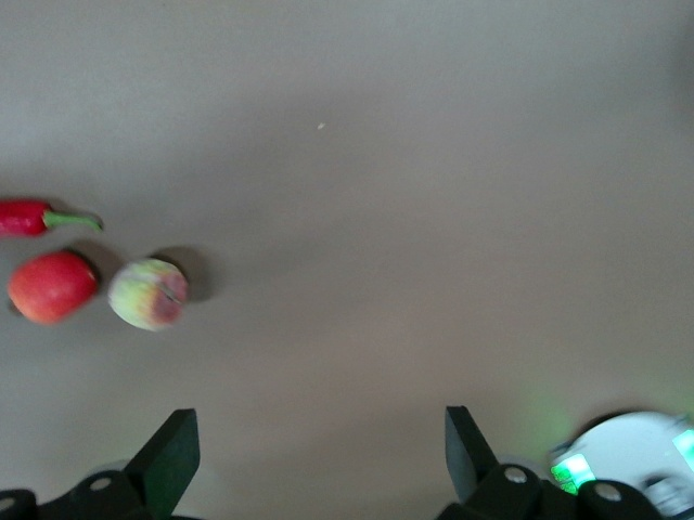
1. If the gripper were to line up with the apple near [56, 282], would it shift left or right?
I'd say left.
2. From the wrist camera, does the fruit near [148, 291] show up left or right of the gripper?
Left for the fruit near [148, 291].
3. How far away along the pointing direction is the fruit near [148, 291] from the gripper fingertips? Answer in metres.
It's 0.277 m.
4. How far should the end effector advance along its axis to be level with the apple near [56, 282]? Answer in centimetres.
26.9 cm or so.
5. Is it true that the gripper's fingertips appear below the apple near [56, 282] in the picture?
Yes.
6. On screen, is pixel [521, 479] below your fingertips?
Yes.
